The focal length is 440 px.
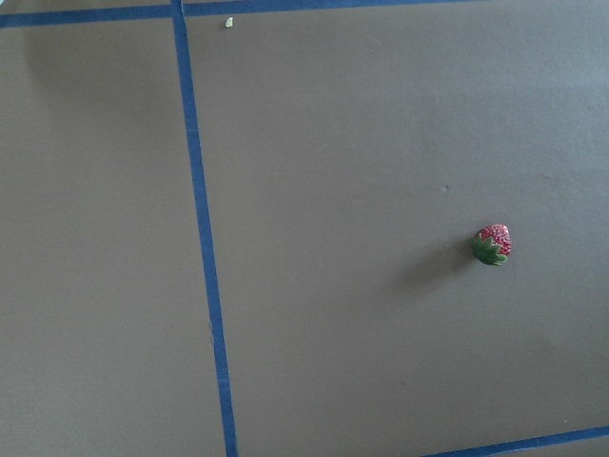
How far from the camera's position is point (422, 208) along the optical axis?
37.4 centimetres

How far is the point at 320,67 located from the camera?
356mm

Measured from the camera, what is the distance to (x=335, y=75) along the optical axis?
35.8 cm

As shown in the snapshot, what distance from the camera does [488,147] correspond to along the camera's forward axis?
376 millimetres

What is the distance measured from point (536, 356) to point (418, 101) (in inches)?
9.77

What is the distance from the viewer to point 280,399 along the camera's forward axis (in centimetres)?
37.3

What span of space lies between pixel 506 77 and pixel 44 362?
444 mm

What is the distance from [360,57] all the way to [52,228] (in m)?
0.278

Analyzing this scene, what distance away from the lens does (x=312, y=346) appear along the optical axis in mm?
372

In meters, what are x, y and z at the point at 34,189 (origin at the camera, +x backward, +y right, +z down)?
(-0.340, -0.208, -0.032)

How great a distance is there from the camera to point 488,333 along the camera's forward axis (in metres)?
0.388

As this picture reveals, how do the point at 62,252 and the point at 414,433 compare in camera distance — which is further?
the point at 414,433

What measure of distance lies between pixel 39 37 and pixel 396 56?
0.277m

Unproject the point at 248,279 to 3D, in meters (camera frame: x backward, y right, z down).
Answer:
(-0.362, -0.046, 0.040)

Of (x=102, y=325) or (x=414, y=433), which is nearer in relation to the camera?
(x=102, y=325)

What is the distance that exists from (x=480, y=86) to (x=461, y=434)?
30.3 cm

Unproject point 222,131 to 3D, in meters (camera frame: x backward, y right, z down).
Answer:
(-0.352, -0.066, -0.079)

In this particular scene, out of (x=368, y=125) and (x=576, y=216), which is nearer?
(x=368, y=125)

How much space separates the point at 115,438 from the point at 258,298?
0.163 metres

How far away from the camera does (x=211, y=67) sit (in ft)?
1.139

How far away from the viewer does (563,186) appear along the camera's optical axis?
38.6cm
